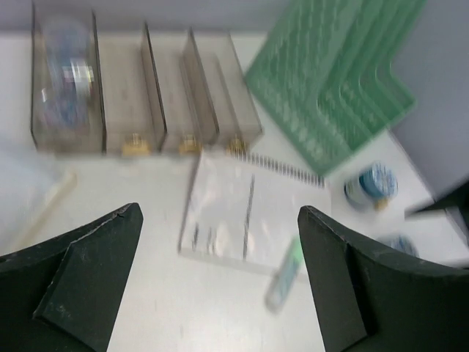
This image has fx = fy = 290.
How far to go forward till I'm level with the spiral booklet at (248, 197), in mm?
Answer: 186
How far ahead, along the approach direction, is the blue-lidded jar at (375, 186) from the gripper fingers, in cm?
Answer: 23.1
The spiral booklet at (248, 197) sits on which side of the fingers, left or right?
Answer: right
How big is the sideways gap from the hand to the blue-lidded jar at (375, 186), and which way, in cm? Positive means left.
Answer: -26.3
